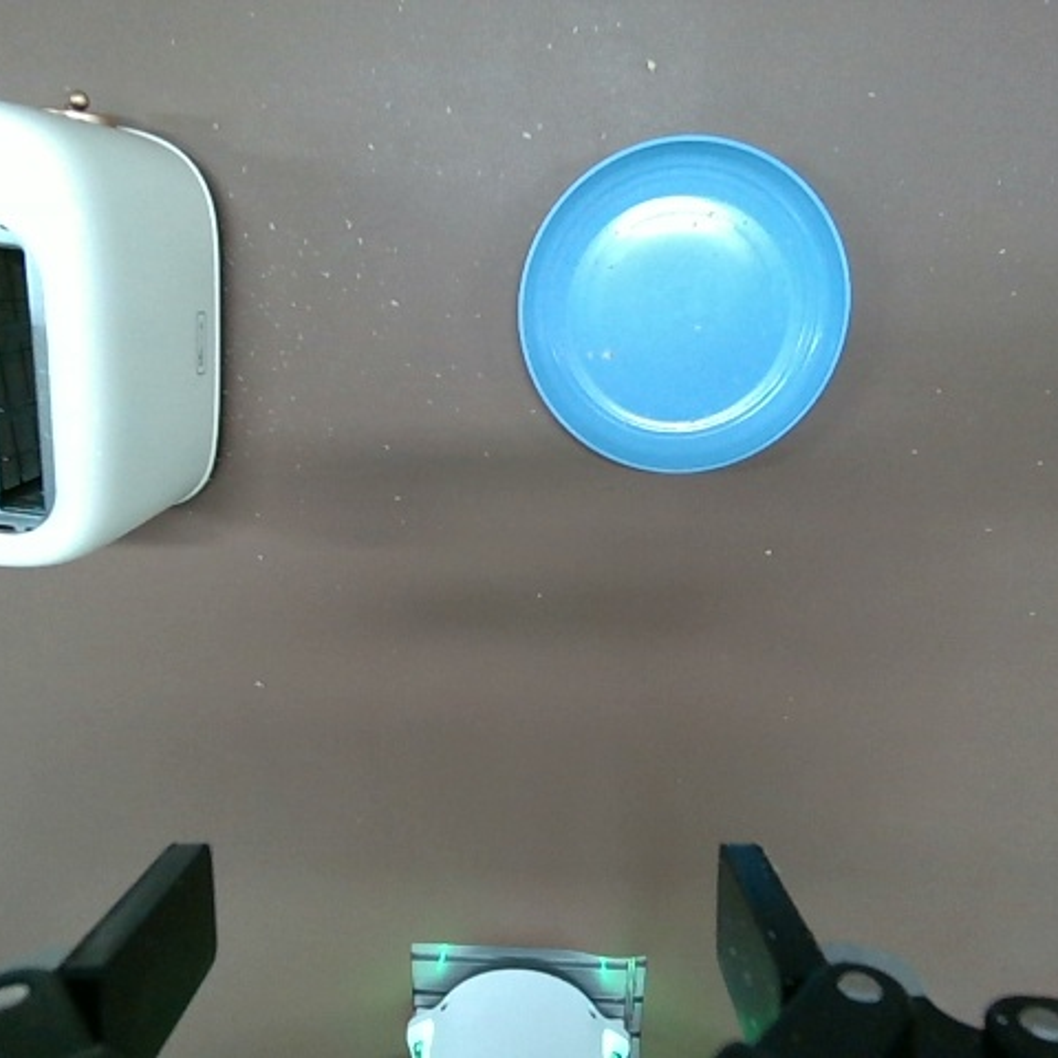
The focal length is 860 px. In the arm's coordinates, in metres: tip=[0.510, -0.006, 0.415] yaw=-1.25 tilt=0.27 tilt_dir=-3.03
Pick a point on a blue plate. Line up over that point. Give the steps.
Blue plate: at (684, 285)
Spot straight below the gripper: (542, 412)
Error right in the picture ≈ 0.088 m
Error up in the picture ≈ 0.079 m
Picture right, in the arm's axes = (cos(yaw), sin(yaw)) = (cos(-1.25), sin(-1.25)) = (0.315, -0.949)
Picture up, in the arm's axes = (-sin(yaw), cos(yaw)) = (0.949, 0.315)
Move = error right × picture right + error up × picture up = 0.088 × (0.315, -0.949) + 0.079 × (0.949, 0.315) = (0.103, -0.059) m
Goal = tip + move = (0.510, -0.006) + (0.103, -0.059) = (0.613, -0.065) m
Distance to move = √(0.103² + (-0.059)²) = 0.119 m
Lined up to begin with (within 0.02 m)? 0.119 ≥ 0.02, so no
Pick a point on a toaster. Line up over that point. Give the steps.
Toaster: at (62, 225)
Spot straight below the gripper: (542, 412)
Error right in the picture ≈ -0.211 m
Error up in the picture ≈ 0.121 m
Picture right, in the arm's axes = (cos(yaw), sin(yaw)) = (cos(-1.25), sin(-1.25)) = (0.315, -0.949)
Picture up, in the arm's axes = (-sin(yaw), cos(yaw)) = (0.949, 0.315)
Move = error right × picture right + error up × picture up = -0.211 × (0.315, -0.949) + 0.121 × (0.949, 0.315) = (0.048, 0.238) m
Goal = tip + move = (0.510, -0.006) + (0.048, 0.238) = (0.558, 0.232) m
Distance to move = √(0.048² + 0.238²) = 0.243 m
Lined up to begin with (within 0.02 m)? 0.243 ≥ 0.02, so no
